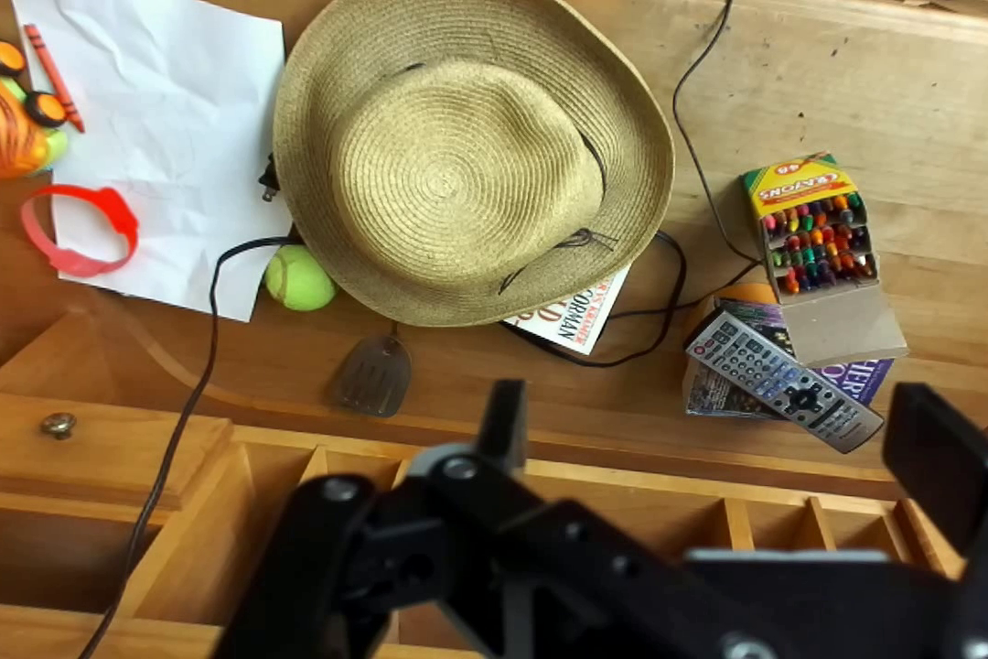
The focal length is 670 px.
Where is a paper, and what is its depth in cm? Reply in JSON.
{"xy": [167, 62], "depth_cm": 53.1}
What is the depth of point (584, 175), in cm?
48.0
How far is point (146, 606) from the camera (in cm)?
43.9
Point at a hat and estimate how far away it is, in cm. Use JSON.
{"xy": [473, 143], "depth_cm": 47.7}
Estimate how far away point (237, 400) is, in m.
0.731
